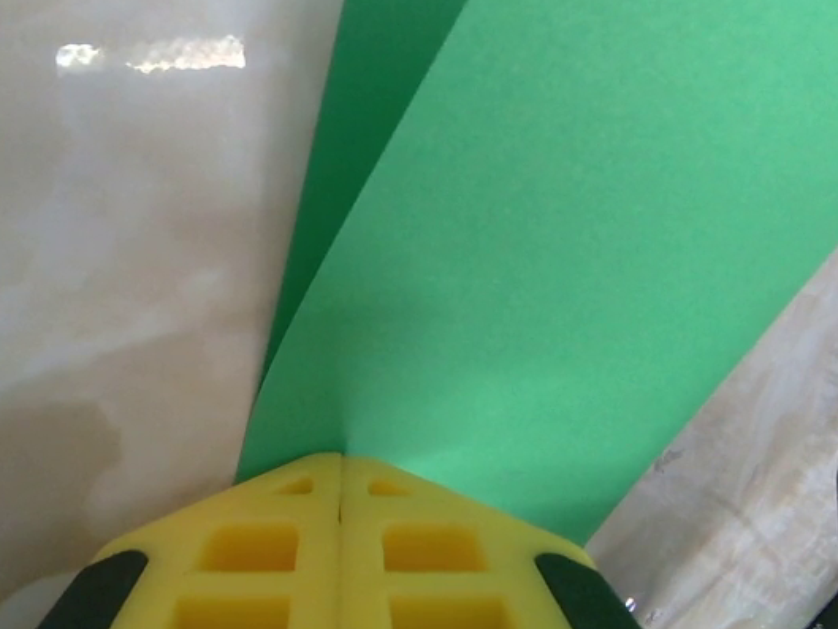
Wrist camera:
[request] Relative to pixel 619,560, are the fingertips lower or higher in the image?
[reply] higher
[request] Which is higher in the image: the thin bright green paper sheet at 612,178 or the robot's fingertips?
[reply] the thin bright green paper sheet at 612,178
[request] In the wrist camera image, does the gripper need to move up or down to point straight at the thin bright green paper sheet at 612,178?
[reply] up
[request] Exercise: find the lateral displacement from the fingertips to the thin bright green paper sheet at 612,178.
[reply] right by 3.6 centimetres
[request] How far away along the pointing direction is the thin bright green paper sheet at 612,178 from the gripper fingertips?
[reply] approximately 1.0 centimetres
